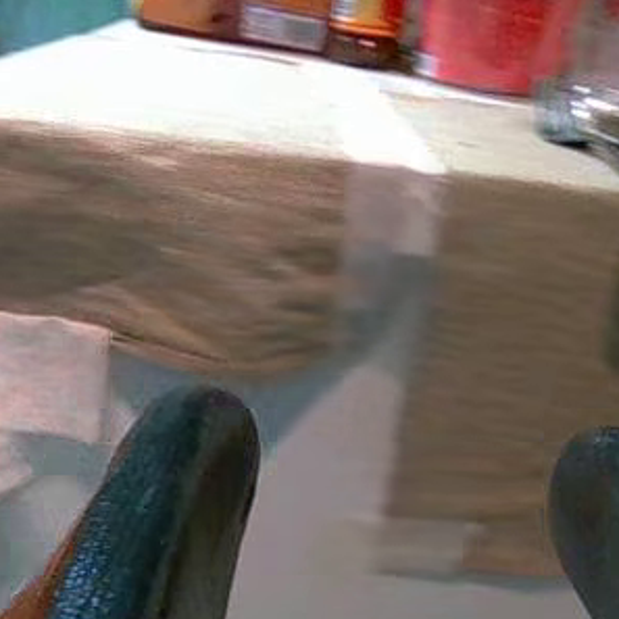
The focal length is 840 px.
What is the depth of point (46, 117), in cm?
32.1
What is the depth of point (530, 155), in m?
0.393
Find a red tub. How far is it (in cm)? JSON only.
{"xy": [499, 21], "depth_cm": 58.7}
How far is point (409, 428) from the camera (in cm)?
40.0
